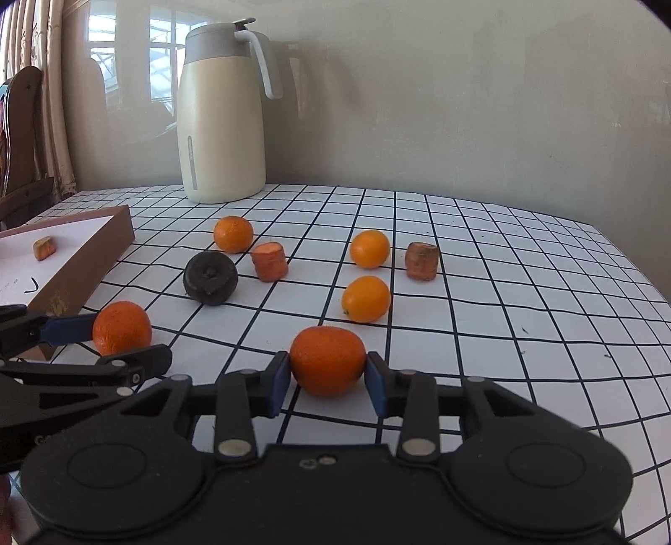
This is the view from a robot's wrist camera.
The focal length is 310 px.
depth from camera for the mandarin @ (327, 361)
roughly 12.7cm
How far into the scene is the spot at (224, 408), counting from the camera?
roughly 7.2cm
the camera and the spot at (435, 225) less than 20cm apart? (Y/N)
N
